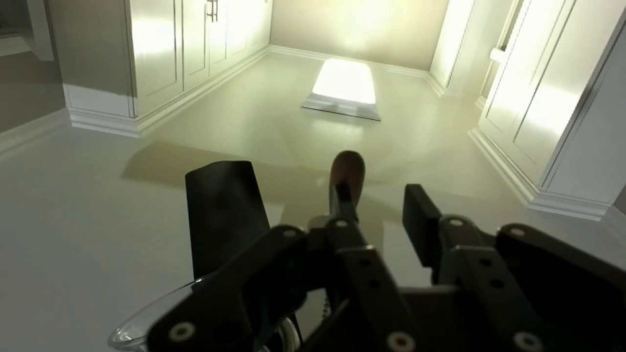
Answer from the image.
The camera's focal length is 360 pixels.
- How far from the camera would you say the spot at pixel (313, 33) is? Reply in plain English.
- Around 3.91 metres.
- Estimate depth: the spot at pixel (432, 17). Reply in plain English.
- 3.69 metres from the camera.
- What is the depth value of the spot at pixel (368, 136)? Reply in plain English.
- 2.07 metres, roughly.
